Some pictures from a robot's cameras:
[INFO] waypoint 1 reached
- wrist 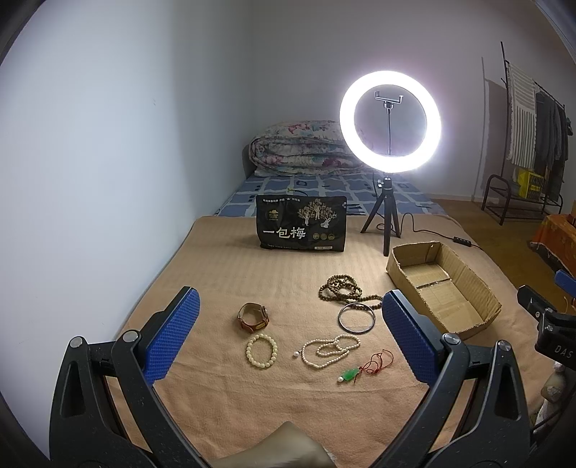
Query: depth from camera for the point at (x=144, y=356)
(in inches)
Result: I'd estimate 2.3 inches.
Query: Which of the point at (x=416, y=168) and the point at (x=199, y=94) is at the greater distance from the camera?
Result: The point at (x=199, y=94) is more distant.
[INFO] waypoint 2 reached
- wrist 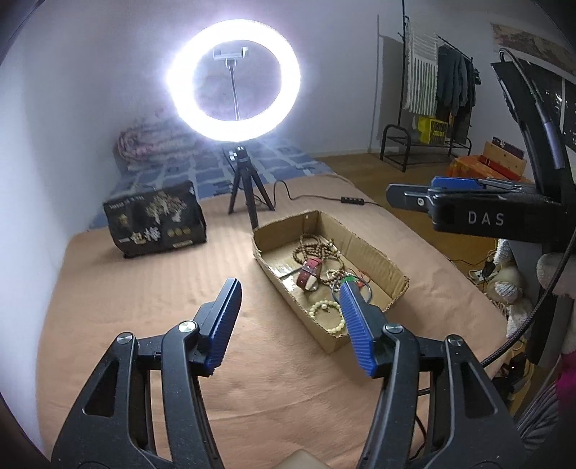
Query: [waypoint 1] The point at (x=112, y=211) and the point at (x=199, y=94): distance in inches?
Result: 22.2 inches
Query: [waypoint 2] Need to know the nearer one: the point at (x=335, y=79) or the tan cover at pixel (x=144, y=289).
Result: The tan cover at pixel (x=144, y=289) is nearer.
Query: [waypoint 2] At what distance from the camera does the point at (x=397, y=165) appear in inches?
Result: Somewhere near 73.0 inches.
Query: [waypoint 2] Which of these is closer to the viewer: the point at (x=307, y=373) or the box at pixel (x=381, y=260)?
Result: The point at (x=307, y=373), I think.
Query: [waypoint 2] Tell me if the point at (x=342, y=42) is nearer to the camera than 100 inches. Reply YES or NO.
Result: YES
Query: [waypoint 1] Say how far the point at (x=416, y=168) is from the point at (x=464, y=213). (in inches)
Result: Straight line: 62.5 inches.
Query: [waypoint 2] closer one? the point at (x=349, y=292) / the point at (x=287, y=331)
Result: Should be the point at (x=349, y=292).
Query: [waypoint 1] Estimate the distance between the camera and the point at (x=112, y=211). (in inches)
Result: 13.9 inches.
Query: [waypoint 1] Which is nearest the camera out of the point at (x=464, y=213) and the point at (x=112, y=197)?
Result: The nearer one is the point at (x=112, y=197).
